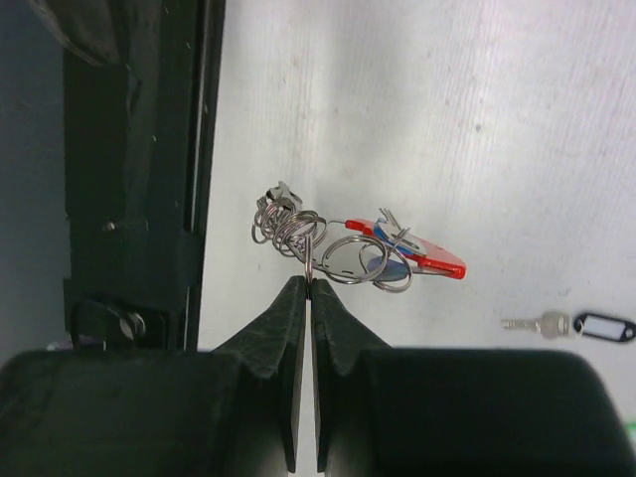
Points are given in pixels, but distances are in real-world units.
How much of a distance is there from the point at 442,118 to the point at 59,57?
0.36 metres

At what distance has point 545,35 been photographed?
0.29 m

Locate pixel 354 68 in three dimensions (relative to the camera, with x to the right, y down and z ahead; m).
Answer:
(0.031, -0.138, 0.319)

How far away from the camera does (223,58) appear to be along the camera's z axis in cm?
33.9

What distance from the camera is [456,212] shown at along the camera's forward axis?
0.33 m

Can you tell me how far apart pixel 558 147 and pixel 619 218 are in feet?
0.24

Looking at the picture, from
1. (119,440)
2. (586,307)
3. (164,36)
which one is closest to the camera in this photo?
(119,440)

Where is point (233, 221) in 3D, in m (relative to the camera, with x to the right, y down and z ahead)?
(-0.078, -0.015, 0.370)

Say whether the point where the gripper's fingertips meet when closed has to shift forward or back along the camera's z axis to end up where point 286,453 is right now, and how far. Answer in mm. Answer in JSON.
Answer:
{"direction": "back", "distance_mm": 73}

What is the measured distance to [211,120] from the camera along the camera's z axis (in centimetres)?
35.6

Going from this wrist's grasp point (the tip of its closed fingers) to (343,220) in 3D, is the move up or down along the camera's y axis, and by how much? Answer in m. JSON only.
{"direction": "up", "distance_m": 0.034}

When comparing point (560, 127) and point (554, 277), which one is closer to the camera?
point (560, 127)

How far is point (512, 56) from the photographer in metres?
0.29

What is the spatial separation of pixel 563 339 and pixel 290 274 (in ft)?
0.80

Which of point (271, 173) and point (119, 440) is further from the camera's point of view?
point (271, 173)

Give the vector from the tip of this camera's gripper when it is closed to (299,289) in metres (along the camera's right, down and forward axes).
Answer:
(-0.002, -0.002, -0.022)

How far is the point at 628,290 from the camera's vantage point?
0.31 m

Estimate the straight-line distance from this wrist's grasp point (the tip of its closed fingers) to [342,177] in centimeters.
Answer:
20.5

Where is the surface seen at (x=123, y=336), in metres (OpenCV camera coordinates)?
(-0.202, 0.104, 0.408)

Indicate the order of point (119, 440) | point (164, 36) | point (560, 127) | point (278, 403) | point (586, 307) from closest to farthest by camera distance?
point (119, 440)
point (278, 403)
point (560, 127)
point (586, 307)
point (164, 36)

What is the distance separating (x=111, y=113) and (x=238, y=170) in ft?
0.45

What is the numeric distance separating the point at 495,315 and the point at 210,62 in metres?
0.34

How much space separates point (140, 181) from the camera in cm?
37.9

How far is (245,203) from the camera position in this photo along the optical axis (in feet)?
1.19

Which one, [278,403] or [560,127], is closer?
[278,403]

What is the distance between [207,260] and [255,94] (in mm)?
163

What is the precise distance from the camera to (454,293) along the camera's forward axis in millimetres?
341
